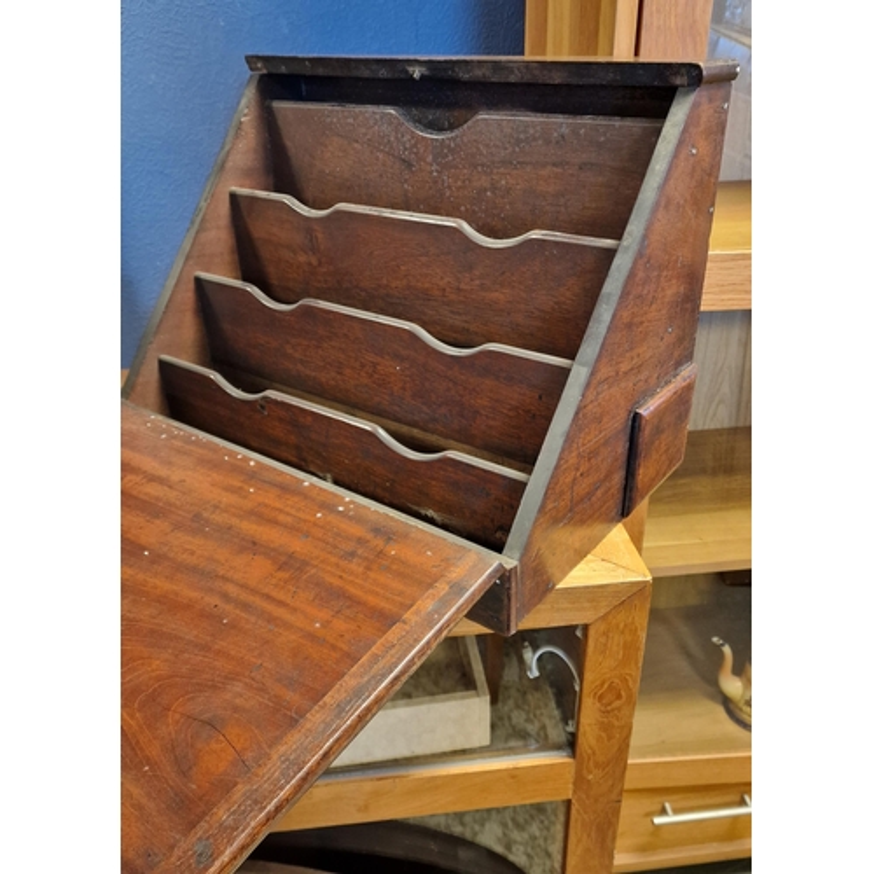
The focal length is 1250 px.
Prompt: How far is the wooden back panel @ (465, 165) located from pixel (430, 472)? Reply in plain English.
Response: A straight line from the wooden back panel @ (465, 165) to pixel (430, 472) would be 230 mm long.

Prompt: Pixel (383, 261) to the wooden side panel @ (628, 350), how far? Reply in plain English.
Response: The distance separating pixel (383, 261) and the wooden side panel @ (628, 350) is roughly 197 mm.

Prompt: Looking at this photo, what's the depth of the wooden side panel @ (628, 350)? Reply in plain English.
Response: The wooden side panel @ (628, 350) is at a depth of 851 mm.

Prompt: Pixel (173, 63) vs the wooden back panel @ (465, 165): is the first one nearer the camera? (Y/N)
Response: N

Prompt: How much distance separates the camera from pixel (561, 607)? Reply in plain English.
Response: The camera is separated from pixel (561, 607) by 1072 mm.

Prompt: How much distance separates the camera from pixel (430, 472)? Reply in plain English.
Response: Pixel (430, 472) lies at roughly 854 mm from the camera.

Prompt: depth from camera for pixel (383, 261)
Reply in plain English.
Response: The distance from the camera to pixel (383, 261) comes out to 920 mm.

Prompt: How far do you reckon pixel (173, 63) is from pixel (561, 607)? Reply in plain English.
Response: From pixel (173, 63) to pixel (561, 607) it is 640 mm.

